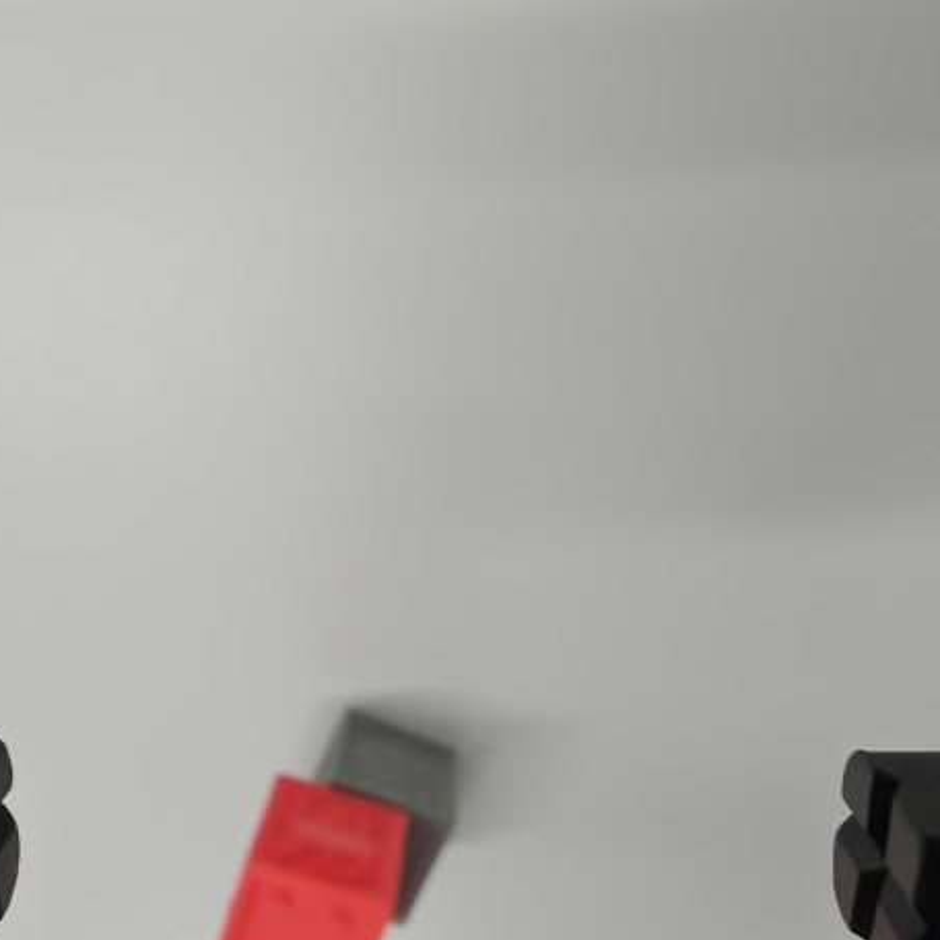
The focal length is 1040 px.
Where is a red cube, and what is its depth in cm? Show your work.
Pixel: (314, 905)
Edge pixels: (244, 876), (390, 920)
Size in pixels = sqrt((390 - 244)^2 + (920 - 876)^2) = 152 px
Actual size ≈ 5.3 cm
Depth = focal length * actual size / size in pixels = 1040 * 5.3 / 152 = 36.3 cm
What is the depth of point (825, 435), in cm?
41.3
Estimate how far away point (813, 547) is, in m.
0.43
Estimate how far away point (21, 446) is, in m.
0.42
